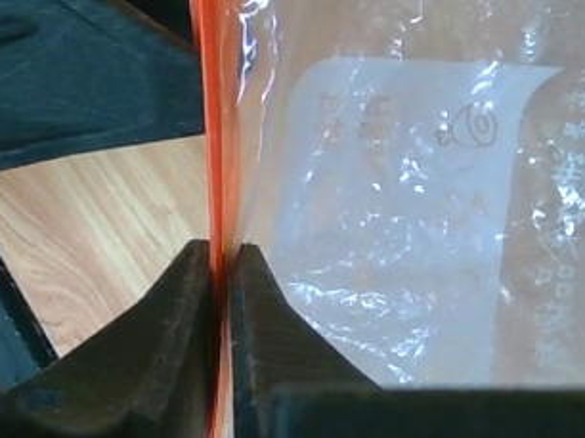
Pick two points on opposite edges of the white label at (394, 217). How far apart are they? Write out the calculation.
True size ≈ 7.5 cm
Opposite edges: (282, 204), (504, 230)
Size in the image = √((504 - 282)² + (230 - 204)²) = 224 px
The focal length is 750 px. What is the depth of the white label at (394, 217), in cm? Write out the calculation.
Distance from the camera = focal length × true size / size in the image = 750 × 7.5 / 224 = 25.1 cm
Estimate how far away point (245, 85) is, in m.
0.27
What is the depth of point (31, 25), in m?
0.13
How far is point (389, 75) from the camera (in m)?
0.24
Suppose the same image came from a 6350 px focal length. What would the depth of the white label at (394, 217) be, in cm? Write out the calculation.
Distance from the camera = focal length × true size / size in the image = 6350 × 7.5 / 224 = 212.6 cm
